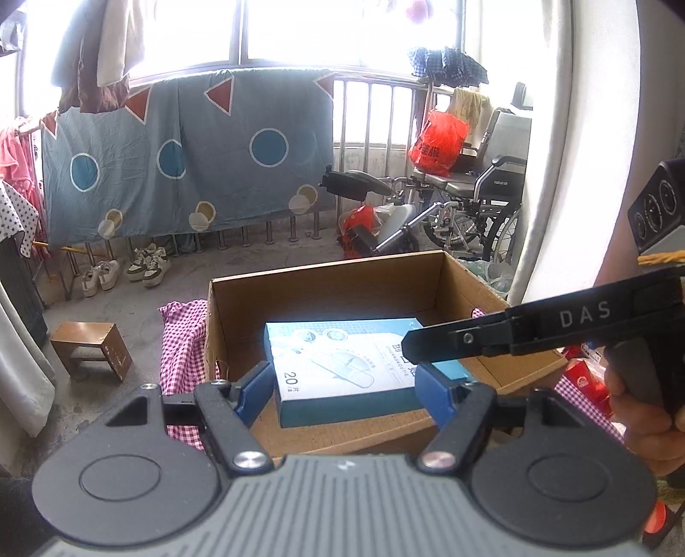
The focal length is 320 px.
How far into the scene is the point at (168, 318), counting from the camera? Reply in plain English. -> The image puts the point at (168, 318) at a depth of 52.1 centimetres.
Estimate the camera's range to the point at (351, 276). Reply in plain English. -> The camera is separated from the point at (351, 276) by 48.7 centimetres.
Tell me the distance from the camera to the point at (228, 141). Reply in plain English. -> The depth of the point at (228, 141) is 150.5 centimetres.
How far off is the point at (278, 437) from whoever took this picture? Reply in plain English. -> From where the picture was taken, the point at (278, 437) is about 33.5 centimetres away.
Find the depth of the point at (590, 244). Reply in plain English. -> The estimated depth of the point at (590, 244) from the camera is 85.2 centimetres.
Quick one: the point at (456, 111) nearer the lens than the point at (325, 31)? Reply YES or NO. -> NO
